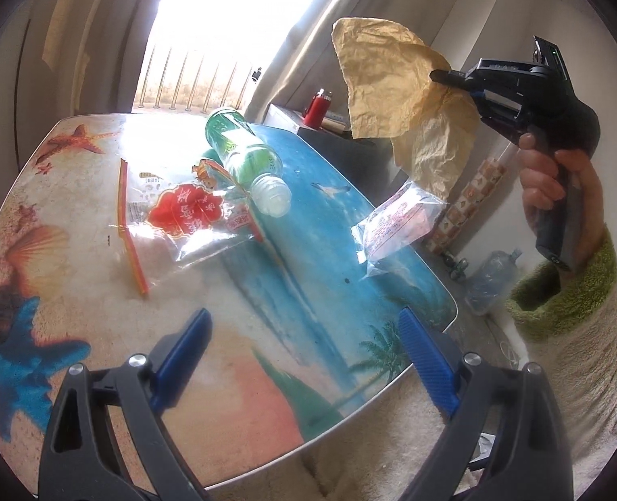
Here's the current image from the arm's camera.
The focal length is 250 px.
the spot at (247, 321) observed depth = 0.186m.
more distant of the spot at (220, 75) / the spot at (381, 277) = The spot at (220, 75).
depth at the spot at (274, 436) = 0.129m.
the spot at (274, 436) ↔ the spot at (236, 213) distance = 0.193m.
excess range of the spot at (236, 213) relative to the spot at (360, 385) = 0.045m.
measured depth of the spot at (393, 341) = 0.236m.
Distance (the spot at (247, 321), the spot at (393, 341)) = 0.150m.
